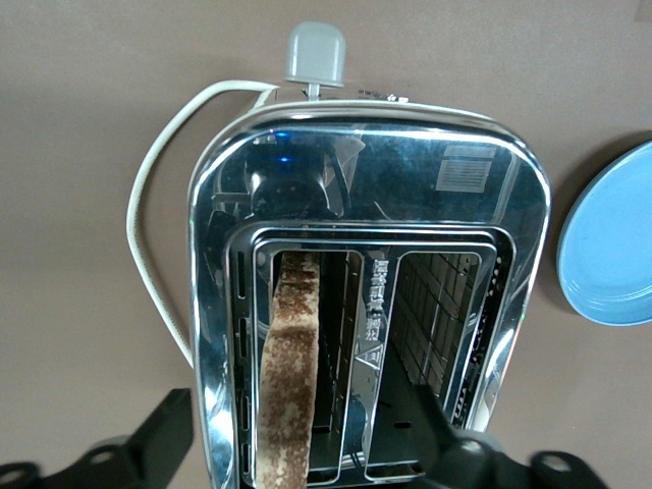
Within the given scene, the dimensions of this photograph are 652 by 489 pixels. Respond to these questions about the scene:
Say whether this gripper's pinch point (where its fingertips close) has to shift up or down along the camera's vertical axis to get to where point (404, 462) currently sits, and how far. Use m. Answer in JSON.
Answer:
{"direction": "down", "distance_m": 0.062}

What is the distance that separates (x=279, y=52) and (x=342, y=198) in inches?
7.61

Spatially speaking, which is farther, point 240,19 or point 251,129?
point 240,19

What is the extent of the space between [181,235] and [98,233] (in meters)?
0.07

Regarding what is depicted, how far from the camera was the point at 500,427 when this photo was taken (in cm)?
48.6

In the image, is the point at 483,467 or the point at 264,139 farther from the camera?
the point at 264,139

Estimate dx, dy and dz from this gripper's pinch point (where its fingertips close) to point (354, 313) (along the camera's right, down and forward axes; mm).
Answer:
(21, -34, 9)

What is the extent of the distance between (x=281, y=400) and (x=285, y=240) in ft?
0.19

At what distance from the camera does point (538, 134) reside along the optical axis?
0.34 metres

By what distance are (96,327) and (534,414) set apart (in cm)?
50.1

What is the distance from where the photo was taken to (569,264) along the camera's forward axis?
386 millimetres

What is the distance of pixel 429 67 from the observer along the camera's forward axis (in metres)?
0.31

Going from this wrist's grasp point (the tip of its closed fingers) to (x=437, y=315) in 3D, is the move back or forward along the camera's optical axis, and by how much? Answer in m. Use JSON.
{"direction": "forward", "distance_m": 0.033}

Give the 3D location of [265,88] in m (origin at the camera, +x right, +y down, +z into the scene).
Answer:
(-0.048, -0.120, 0.293)

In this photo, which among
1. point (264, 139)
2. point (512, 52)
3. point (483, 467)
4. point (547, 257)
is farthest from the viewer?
point (547, 257)

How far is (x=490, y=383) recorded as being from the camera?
200 mm

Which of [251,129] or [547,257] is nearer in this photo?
[251,129]

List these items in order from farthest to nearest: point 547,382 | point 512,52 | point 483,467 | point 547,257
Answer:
1. point 547,382
2. point 547,257
3. point 512,52
4. point 483,467

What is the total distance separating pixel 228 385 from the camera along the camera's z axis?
6.84 inches

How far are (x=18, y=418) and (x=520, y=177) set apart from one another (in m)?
0.49

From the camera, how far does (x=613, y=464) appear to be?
21.55 inches

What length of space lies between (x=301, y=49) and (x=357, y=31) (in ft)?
0.46

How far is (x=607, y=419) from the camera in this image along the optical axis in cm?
50.7

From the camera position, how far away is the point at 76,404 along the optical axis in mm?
391

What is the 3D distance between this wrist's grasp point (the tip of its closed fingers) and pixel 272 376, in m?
0.03

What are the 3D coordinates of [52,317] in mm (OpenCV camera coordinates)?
(-247, 61, 349)

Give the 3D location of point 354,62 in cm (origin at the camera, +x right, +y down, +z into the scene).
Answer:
(1.9, -14.2, 29.8)
